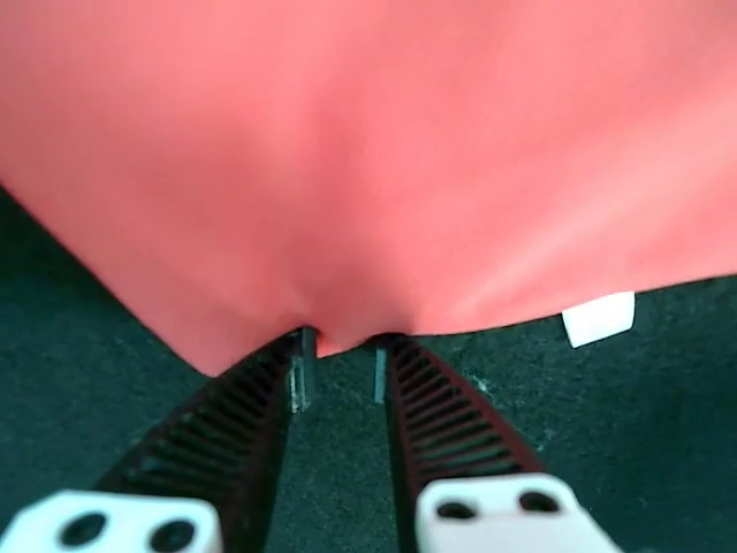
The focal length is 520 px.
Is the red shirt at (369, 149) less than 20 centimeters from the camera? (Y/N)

Y

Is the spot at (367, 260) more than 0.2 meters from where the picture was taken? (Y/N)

N

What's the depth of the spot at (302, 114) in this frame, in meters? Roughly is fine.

0.11 meters

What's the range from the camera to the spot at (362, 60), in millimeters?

103 millimeters

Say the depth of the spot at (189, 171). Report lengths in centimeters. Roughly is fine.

11 centimeters

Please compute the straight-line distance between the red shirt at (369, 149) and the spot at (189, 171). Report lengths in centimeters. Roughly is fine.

4 centimeters

